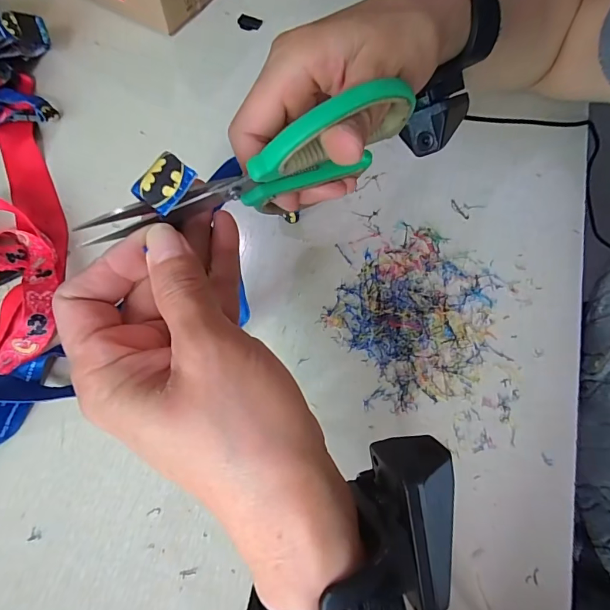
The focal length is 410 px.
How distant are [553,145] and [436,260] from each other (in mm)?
163

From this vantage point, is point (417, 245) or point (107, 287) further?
point (417, 245)

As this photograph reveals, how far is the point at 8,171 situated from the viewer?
32.3cm

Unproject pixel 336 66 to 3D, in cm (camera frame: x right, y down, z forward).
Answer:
(1.4, -10.4, 17.6)

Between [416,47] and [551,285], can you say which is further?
[551,285]

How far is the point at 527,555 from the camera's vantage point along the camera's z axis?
23.3 cm

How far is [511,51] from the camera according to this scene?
0.311 m

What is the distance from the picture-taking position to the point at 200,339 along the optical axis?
127 mm

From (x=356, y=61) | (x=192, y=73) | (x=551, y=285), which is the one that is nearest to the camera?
(x=356, y=61)

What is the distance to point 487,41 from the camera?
0.246 meters

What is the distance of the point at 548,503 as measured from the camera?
0.244m

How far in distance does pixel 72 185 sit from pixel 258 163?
8.92 inches

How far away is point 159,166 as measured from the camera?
0.496 feet

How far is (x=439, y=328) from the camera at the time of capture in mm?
281

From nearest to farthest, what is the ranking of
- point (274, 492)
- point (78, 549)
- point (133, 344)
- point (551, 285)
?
point (274, 492) < point (133, 344) < point (78, 549) < point (551, 285)

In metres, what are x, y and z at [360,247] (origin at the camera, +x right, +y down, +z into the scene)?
(0.042, -0.043, 0.308)

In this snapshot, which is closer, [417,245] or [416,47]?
[416,47]

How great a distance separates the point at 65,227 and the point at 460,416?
0.311 meters

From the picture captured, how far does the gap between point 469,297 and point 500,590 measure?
17.8 centimetres

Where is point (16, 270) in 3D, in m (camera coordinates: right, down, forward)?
(-0.199, -0.024, 0.280)

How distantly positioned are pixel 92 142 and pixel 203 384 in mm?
303

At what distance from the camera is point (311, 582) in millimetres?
122

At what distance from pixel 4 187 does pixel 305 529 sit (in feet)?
1.126
